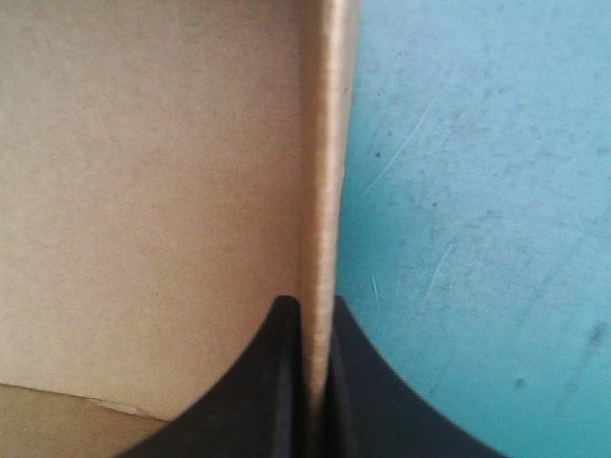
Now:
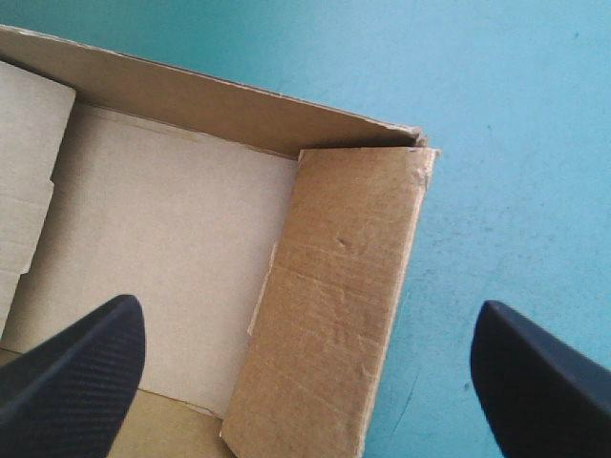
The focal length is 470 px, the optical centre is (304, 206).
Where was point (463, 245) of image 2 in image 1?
[554, 176]
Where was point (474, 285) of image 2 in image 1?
[561, 240]
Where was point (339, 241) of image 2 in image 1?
moved
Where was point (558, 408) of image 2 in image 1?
on the gripper
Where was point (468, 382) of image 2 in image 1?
[522, 376]
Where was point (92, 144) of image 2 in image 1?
out of view
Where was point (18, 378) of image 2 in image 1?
on the gripper
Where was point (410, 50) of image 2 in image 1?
out of view
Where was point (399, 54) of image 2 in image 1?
out of view
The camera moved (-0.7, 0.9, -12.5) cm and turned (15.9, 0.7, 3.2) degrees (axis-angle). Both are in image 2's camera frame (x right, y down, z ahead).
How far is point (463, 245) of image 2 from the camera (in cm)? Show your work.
Same point in image 1: (554, 176)
Lens distortion: small
Corrected for the turn = (554, 176) rotated by (-15.9, -0.7, -3.2) degrees = (552, 294)
Parallax in x = 552 - 463 = 89 px
Pixels from centre = 552 - 304 = 248 px
Depth = (focal length * move right - pixels from centre * move ahead) / parallax = (470 * (-0.7) - 248 * (-12.5)) / 89 = (-329 - (-3100)) / 89 = 2771 / 89 = 31.1 cm
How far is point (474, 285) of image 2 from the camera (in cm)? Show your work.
Same point in image 1: (561, 240)
Lens distortion: small
Corrected for the turn = (561, 240) rotated by (-15.9, -0.7, -3.2) degrees = (573, 361)
Parallax in x = 573 - 474 = 99 px
Pixels from centre = 573 - 304 = 269 px
Depth = (focal length * move right - pixels from centre * move ahead) / parallax = (470 * (-0.7) - 269 * (-12.5)) / 99 = (-329 - (-3362.5)) / 99 = 3033.5 / 99 = 30.6 cm
